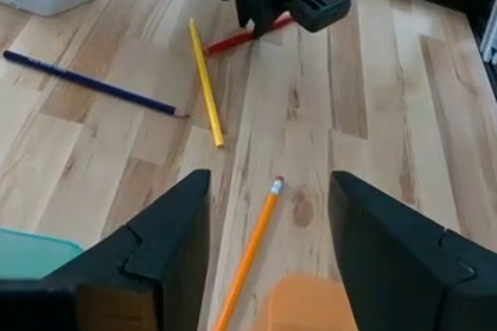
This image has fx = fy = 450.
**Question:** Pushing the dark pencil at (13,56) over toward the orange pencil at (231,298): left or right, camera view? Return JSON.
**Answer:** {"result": "right"}

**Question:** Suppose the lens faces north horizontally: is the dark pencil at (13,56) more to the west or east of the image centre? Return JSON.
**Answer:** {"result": "west"}

